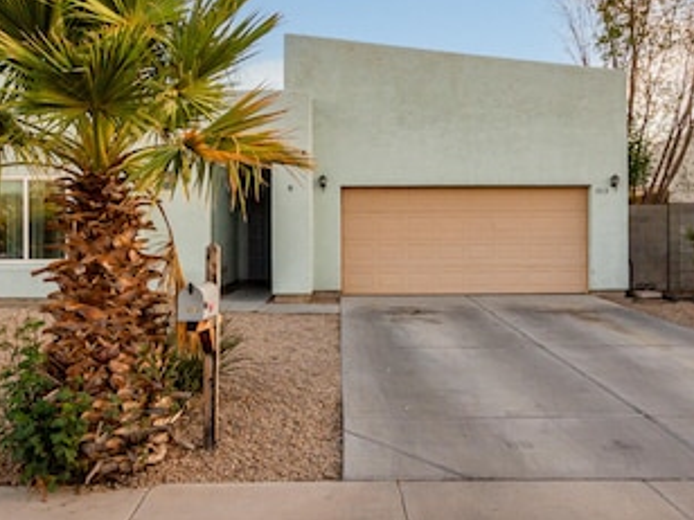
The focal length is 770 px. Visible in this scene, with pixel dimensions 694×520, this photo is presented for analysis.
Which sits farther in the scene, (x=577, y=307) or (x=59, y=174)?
(x=577, y=307)

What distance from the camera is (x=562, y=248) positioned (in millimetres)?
15198

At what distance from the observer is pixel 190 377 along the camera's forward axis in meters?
6.62

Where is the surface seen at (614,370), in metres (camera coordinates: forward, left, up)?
(8.34, -2.85, -1.17)

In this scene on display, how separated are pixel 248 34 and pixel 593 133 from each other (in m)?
11.1

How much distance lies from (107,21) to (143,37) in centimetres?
28

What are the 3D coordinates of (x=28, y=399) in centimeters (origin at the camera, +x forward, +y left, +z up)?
(485, 200, -87)

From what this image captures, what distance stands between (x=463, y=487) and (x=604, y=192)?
11193mm

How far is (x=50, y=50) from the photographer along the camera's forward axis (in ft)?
15.5

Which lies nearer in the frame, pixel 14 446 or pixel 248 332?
pixel 14 446

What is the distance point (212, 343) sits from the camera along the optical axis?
5634 millimetres

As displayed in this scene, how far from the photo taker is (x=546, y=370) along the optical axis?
834 centimetres

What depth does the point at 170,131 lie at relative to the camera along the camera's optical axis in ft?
17.2

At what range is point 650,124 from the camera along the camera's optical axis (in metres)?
19.6

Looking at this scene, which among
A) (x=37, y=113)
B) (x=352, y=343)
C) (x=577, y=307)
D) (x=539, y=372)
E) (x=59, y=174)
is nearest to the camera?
(x=37, y=113)

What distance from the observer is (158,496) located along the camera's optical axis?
4.87 meters

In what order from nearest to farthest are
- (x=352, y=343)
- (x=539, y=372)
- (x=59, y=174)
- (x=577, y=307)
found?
(x=59, y=174) < (x=539, y=372) < (x=352, y=343) < (x=577, y=307)

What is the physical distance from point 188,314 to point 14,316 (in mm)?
7859

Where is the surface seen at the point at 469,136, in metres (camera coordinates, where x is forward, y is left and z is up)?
(14.85, -2.36, 2.40)

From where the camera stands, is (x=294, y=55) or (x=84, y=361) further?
(x=294, y=55)

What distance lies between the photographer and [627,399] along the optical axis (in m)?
7.14

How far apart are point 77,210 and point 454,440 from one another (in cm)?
324

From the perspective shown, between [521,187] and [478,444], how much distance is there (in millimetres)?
9906
